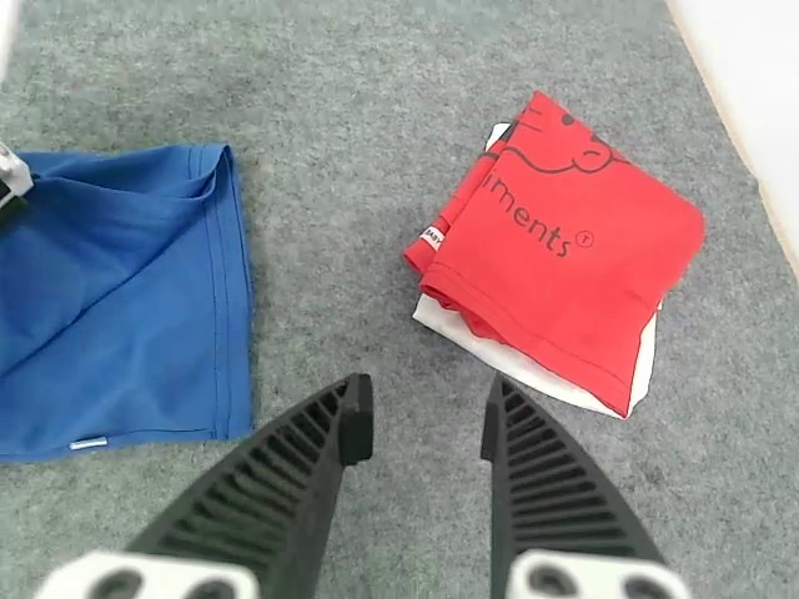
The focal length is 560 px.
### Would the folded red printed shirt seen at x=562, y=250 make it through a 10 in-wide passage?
yes

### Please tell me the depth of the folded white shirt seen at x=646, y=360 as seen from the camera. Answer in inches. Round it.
about 15 in

